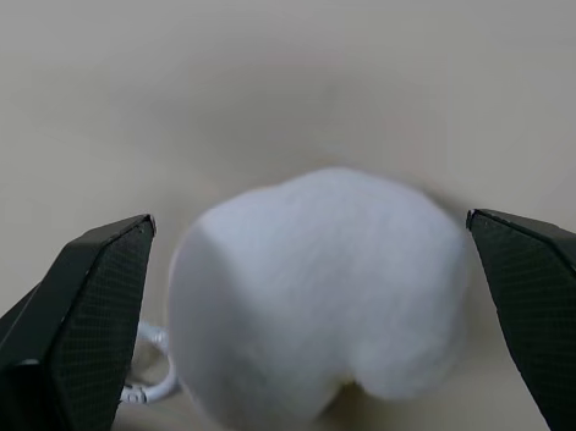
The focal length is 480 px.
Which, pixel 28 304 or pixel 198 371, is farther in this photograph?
pixel 198 371

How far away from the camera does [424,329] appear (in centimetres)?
9.2

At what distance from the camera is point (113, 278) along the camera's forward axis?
0.078 m

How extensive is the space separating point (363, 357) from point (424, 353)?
0.45 inches

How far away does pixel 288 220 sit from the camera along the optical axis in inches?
3.51

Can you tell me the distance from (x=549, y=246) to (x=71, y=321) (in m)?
0.072

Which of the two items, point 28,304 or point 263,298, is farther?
point 263,298

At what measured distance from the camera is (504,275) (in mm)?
92

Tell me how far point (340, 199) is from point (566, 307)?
0.039 meters

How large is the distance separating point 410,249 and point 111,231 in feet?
0.180

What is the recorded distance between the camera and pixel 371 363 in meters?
0.093

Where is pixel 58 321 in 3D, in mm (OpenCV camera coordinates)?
(-30, 14, 62)

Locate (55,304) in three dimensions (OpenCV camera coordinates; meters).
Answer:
(-0.032, 0.012, 0.064)

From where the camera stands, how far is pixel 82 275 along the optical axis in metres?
0.069

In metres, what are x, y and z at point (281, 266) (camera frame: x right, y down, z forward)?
(-0.001, 0.009, 0.091)

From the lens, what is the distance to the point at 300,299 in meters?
0.092

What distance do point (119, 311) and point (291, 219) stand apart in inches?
1.34

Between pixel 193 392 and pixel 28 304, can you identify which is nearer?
pixel 28 304

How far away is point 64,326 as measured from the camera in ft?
0.203

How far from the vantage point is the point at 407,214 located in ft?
0.300

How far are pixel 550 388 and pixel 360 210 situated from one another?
0.134 feet
